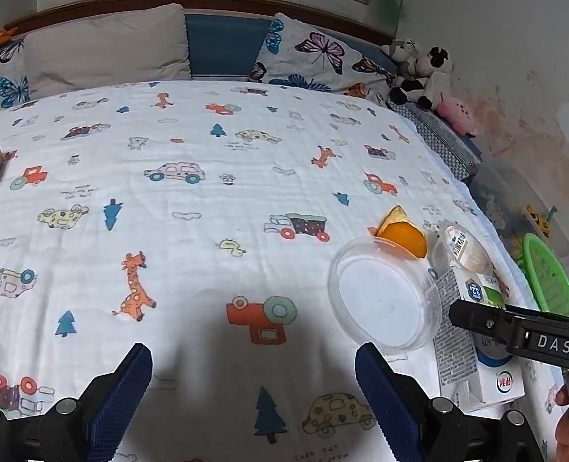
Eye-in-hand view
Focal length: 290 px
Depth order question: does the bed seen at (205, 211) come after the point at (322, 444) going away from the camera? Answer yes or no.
Yes.
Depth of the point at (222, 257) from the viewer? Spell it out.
Twenty centimetres.
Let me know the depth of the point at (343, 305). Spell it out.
Twenty centimetres.
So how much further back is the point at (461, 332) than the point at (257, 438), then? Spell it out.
Four centimetres.
